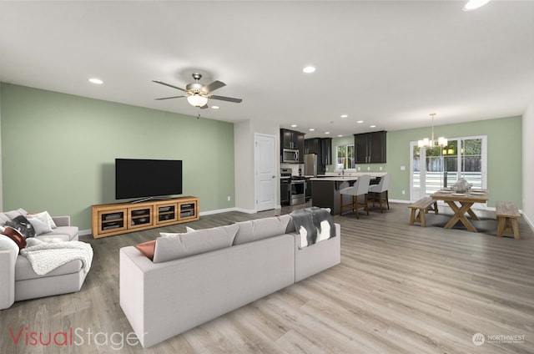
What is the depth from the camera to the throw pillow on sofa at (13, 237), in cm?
235.5
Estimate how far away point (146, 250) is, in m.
1.843
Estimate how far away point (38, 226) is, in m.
3.000
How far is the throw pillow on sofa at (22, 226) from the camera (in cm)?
273.8
